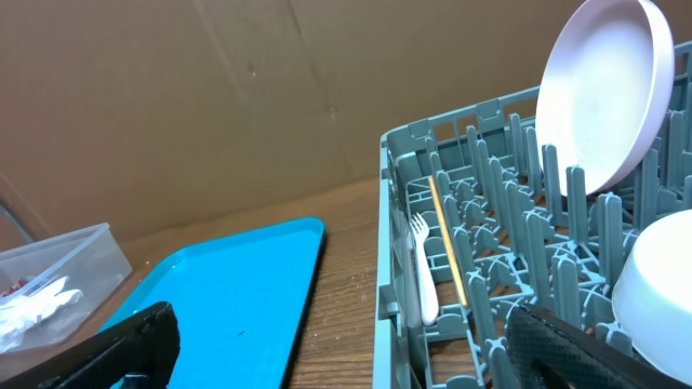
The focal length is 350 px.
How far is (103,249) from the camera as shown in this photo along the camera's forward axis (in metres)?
0.57

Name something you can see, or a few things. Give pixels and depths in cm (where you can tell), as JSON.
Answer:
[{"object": "cardboard wall", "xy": [217, 108], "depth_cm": 62.2}, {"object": "fork", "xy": [422, 271], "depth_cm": 31.7}, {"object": "chopstick", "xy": [449, 246]}]

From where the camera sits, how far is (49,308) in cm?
48.0

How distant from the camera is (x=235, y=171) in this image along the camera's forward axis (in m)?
0.68

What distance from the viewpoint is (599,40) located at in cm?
32.9

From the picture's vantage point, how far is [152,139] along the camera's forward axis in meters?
0.67

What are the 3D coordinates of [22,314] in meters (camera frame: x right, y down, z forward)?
(-0.435, 0.165, 0.472)

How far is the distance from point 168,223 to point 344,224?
0.46 meters

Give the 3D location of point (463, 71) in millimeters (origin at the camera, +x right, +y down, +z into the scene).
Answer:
(187, -188, 542)

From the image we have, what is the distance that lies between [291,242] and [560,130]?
37.5 centimetres

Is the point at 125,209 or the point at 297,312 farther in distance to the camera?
the point at 125,209

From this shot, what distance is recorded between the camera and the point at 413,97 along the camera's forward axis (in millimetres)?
571

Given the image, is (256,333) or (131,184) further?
(131,184)

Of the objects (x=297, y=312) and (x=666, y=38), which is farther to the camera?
(x=297, y=312)

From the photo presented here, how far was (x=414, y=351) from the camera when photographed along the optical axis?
0.770 ft

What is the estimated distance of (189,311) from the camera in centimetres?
45.7

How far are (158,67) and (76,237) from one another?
0.34 metres

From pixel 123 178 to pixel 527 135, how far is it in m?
0.74
